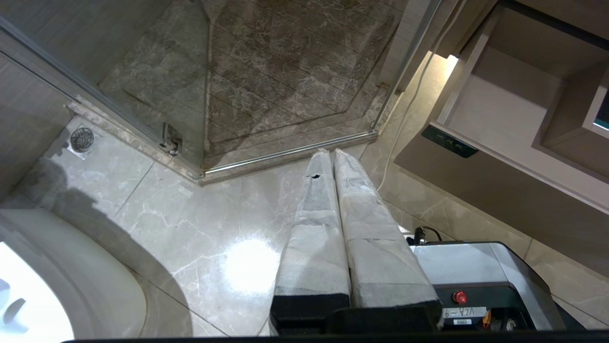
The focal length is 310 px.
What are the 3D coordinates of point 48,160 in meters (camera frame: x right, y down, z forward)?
(-0.828, -0.061, 1.011)

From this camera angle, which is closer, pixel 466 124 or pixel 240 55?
pixel 466 124

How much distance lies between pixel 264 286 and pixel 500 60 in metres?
0.895

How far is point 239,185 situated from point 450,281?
64.8 centimetres

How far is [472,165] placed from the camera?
60.1 cm

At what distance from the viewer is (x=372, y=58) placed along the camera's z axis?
1086 millimetres

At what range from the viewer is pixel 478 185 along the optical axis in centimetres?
66.5

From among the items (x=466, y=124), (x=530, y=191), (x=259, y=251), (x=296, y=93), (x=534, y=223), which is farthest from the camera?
(x=296, y=93)

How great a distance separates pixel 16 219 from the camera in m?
0.769

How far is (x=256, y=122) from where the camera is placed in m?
1.026

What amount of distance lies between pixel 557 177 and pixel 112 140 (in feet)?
4.207

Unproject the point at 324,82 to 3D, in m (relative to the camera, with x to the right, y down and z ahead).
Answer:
(0.073, -0.332, 1.062)

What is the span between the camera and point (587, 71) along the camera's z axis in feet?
2.363

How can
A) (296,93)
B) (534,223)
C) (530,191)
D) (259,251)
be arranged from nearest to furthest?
(530,191) < (534,223) < (259,251) < (296,93)

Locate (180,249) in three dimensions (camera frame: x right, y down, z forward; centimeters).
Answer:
(-37.3, 21.6, 94.6)

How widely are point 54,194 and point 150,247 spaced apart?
1.180 ft

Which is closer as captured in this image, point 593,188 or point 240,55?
point 593,188

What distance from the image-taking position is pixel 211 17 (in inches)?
44.73

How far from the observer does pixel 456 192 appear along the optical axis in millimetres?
770

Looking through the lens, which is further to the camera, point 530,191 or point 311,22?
point 311,22

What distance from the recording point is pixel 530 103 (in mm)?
770

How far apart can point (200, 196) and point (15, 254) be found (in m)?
0.456

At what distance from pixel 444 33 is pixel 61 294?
1027 millimetres
